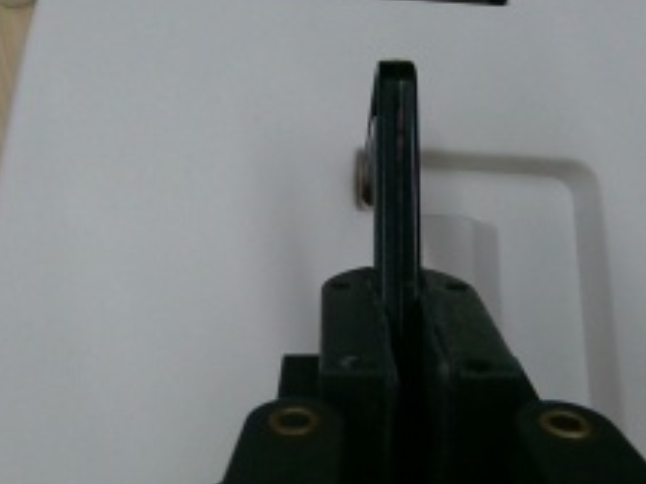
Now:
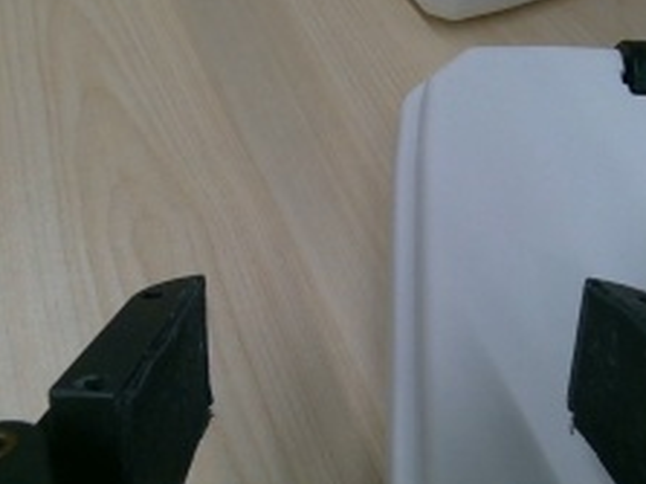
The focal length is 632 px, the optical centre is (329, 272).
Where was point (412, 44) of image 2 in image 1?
hidden
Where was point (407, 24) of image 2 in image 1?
hidden
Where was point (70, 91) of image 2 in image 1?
out of view
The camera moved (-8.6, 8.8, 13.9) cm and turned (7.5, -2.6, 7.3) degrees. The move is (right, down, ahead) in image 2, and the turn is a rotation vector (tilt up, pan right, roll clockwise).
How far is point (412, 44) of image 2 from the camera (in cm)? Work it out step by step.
Match in image 1: hidden, so can't triangulate
Depth: about 20.4 cm
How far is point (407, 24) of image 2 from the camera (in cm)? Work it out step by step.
Match in image 1: hidden, so can't triangulate
Depth: about 20.8 cm
